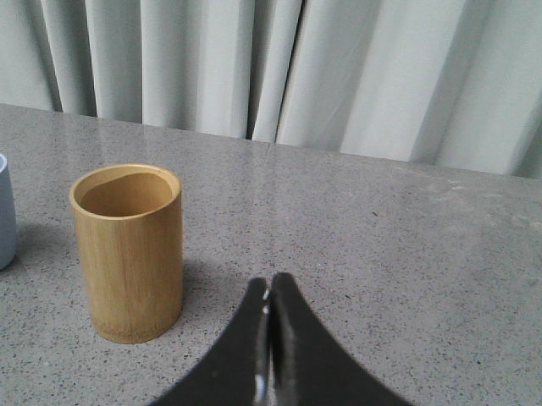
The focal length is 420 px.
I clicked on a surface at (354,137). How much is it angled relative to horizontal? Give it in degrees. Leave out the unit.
89
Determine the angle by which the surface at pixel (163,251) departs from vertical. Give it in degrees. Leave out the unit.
0
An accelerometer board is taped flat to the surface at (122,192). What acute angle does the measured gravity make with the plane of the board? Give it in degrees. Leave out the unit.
8
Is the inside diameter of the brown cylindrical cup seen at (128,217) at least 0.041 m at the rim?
yes
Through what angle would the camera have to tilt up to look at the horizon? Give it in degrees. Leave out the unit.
32
